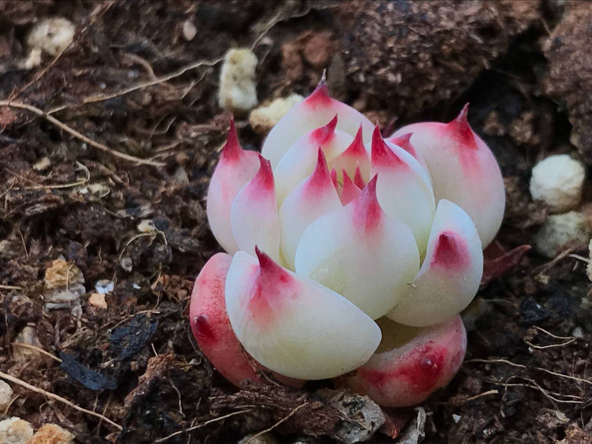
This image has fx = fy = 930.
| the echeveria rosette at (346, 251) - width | 1.3 inches. |
